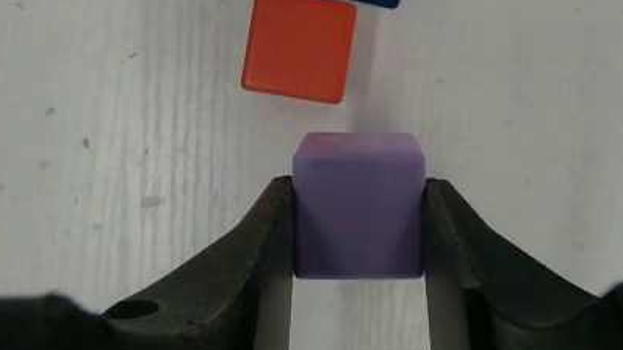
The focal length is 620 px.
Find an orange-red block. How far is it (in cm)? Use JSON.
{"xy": [301, 33], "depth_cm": 17.2}
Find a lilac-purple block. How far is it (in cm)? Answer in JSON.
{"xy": [356, 182], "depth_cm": 13.2}
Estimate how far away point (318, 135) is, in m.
0.157
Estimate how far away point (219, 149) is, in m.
0.200
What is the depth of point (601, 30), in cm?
20.3
